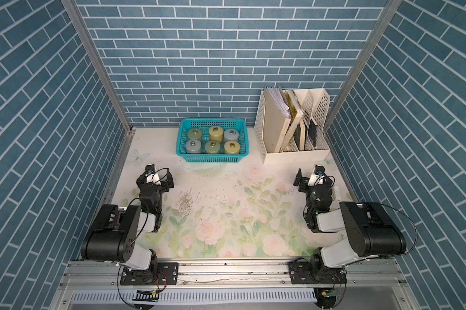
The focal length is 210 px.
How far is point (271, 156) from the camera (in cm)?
103.9
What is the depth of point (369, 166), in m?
0.91
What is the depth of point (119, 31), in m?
0.85
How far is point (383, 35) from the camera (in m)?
0.84
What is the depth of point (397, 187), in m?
0.77
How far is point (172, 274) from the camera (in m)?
0.74
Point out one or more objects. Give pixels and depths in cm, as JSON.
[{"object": "papers in organizer", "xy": [276, 94], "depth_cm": 96.3}, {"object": "yellow book in organizer", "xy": [293, 112], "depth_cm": 94.3}]
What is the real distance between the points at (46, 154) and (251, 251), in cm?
80.4
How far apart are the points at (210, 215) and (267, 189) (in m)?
0.29
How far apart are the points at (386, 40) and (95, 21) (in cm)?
116.7
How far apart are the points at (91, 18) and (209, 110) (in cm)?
65.5
